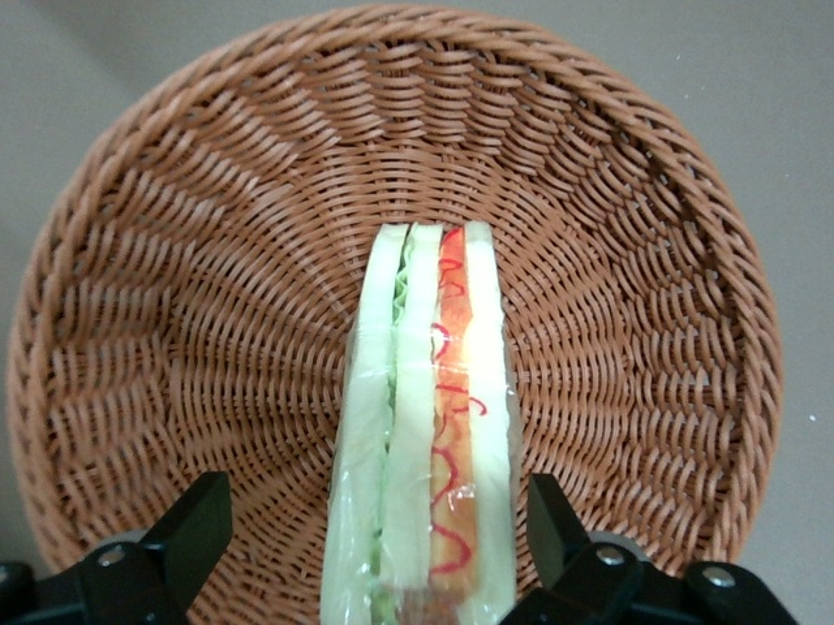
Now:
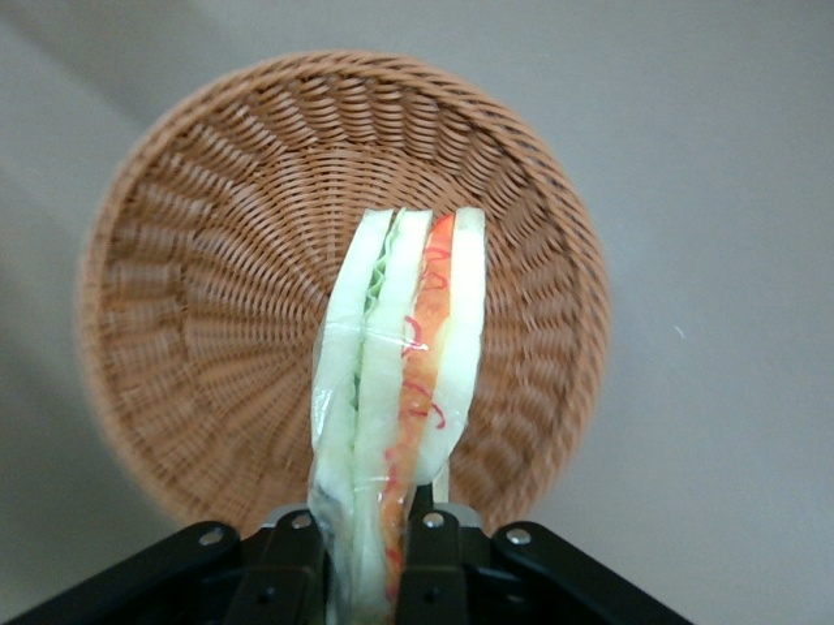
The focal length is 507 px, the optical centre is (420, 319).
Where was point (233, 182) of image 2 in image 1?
[260, 180]
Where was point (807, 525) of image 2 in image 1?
out of view
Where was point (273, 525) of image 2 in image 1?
on the gripper
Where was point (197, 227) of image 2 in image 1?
[200, 237]
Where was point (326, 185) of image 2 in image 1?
[391, 197]
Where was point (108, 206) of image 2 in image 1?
[74, 196]
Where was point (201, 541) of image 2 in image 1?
on the gripper
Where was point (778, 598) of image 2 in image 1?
out of view
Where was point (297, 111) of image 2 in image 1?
[370, 90]
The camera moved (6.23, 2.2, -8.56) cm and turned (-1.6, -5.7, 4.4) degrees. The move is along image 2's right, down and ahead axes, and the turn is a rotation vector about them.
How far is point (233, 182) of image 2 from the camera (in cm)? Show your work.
In image 1: (260, 180)
Lens distortion: small
With the camera's turn undone = (260, 180) rotated by (1.6, 5.7, -4.4) degrees = (302, 179)
Parallax in x = 302 − 233 = 69 px
Pixels from centre = 302 − 420 = -118 px
Depth = (focal length × move right − pixels from centre × move ahead) / parallax = (507 × 6.23 − (-118) × (-8.56)) / 69 = (3158.61 − 1010.08) / 69 = 2148.53 / 69 = 31.1 cm
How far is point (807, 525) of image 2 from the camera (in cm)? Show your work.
In image 1: out of view, so can't triangulate
Depth ≈ 32.9 cm
